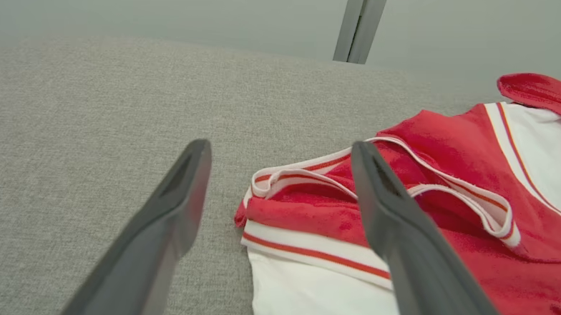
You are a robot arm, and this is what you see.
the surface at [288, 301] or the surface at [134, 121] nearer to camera surface at [288, 301]
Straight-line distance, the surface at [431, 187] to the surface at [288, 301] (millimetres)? 107
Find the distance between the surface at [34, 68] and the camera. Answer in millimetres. 323
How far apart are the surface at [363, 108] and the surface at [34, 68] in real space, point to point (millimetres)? 323
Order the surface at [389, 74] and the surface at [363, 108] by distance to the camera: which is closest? surface at [363, 108]
